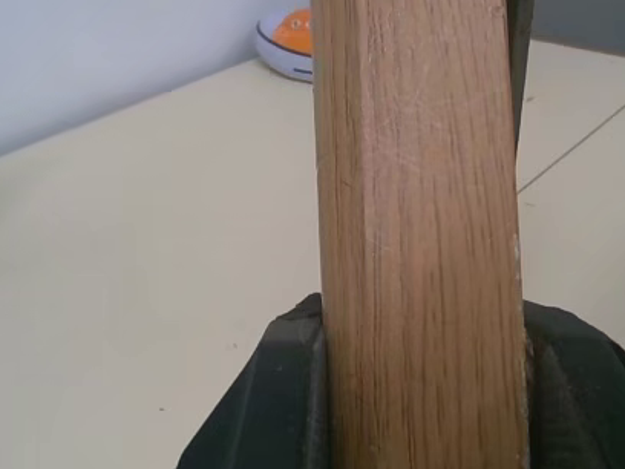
* **measured depth of point (570, 431):** 2.5 in
* **point (441, 466) distance to camera:** 2.8 in
* **viewer distance to point (389, 414):** 2.9 in
* **line length point (441, 466) to point (570, 431):** 0.6 in
